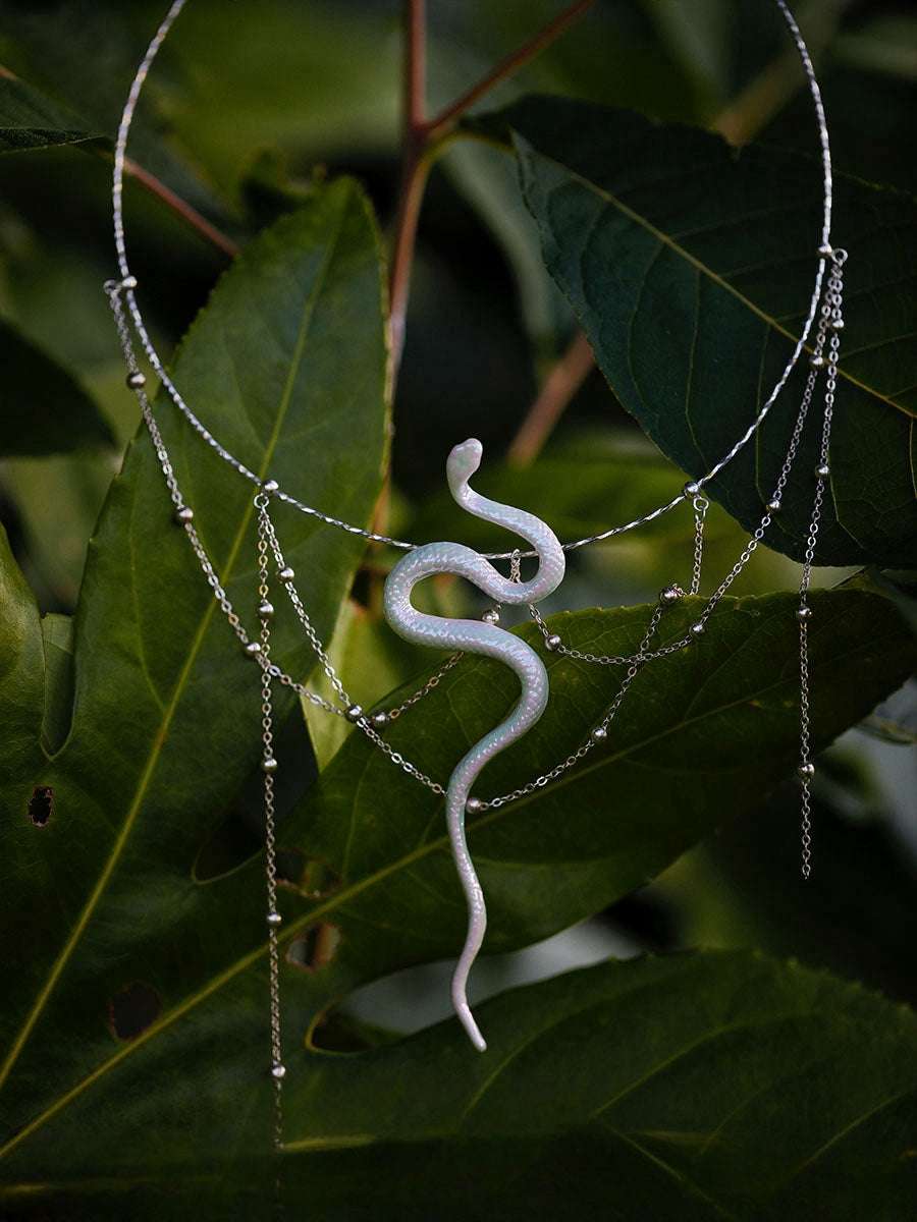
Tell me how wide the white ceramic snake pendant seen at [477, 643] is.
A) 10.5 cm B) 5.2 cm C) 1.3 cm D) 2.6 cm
D
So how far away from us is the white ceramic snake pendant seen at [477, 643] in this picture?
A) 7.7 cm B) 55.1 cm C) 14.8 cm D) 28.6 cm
D
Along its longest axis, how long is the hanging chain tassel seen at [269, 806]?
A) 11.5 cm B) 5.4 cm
A
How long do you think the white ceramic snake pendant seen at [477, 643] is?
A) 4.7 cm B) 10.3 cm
B
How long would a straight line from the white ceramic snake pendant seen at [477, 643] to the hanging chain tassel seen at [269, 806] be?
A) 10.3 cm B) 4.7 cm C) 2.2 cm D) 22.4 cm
B
